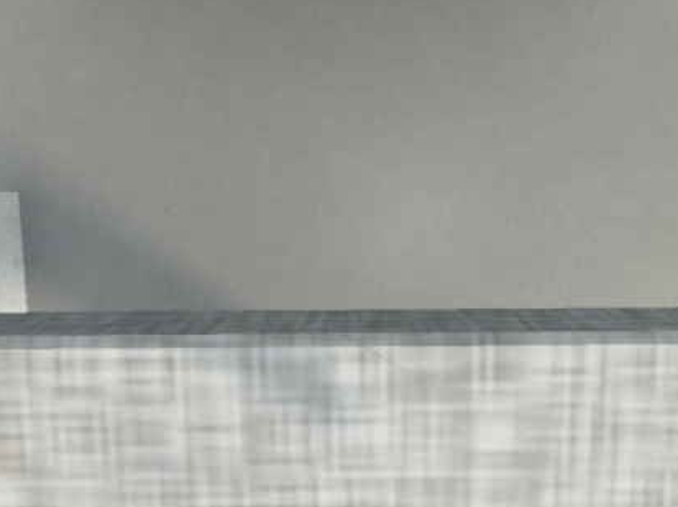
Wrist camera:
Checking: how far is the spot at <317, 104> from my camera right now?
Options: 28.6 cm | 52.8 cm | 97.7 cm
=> 97.7 cm
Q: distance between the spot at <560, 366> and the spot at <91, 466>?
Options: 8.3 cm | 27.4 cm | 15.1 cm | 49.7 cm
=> 8.3 cm
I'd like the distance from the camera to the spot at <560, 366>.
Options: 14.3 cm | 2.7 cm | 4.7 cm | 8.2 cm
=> 14.3 cm
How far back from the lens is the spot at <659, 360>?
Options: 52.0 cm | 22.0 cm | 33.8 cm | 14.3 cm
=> 14.3 cm
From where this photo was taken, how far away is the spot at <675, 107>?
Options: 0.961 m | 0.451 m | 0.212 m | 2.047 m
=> 0.961 m
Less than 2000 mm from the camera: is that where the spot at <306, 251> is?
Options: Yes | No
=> Yes
